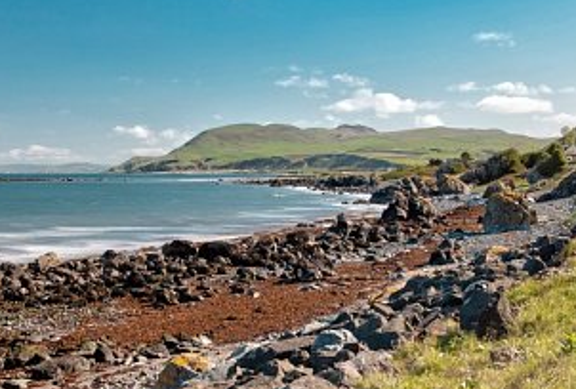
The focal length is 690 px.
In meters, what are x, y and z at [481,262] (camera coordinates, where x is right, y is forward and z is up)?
(6.44, 22.39, -2.26)

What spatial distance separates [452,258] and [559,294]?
633 inches

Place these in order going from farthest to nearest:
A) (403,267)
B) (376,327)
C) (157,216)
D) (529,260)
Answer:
(157,216) > (403,267) > (529,260) > (376,327)

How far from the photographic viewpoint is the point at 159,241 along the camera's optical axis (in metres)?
45.9

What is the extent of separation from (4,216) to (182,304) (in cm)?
5269

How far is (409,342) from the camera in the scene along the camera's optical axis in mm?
11172

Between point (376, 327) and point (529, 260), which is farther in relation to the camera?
point (529, 260)

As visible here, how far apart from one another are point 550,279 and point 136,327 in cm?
1196

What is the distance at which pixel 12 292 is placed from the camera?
2681 centimetres

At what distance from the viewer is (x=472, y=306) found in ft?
39.8

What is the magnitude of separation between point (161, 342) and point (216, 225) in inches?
1442

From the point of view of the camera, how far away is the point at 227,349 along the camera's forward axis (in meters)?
16.7

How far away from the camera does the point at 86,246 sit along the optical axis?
141ft

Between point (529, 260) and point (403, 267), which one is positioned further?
point (403, 267)

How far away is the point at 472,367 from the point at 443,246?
2354 centimetres

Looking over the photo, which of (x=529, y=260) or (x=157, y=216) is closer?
(x=529, y=260)

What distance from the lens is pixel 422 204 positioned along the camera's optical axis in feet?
171

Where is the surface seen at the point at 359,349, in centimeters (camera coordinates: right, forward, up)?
(120, 1127, -261)

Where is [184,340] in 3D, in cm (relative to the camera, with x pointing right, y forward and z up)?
(-267, 1796, -383)

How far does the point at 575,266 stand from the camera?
1492cm

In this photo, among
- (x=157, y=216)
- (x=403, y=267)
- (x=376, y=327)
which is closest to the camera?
(x=376, y=327)

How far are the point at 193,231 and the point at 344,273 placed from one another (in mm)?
23825

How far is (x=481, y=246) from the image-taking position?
31490mm
